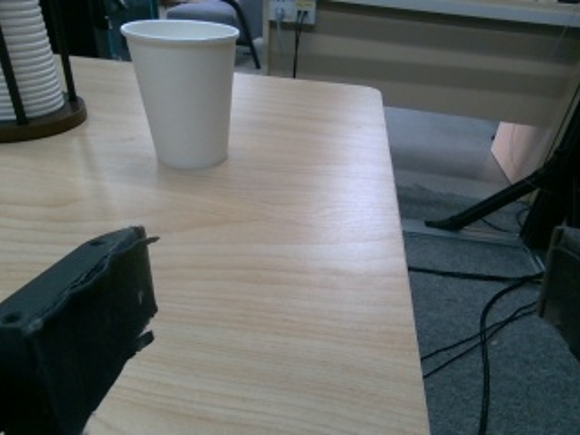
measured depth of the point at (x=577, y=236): 7 cm.
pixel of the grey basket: Not visible.
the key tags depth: Can't see any key tags.
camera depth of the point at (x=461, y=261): 126 cm.
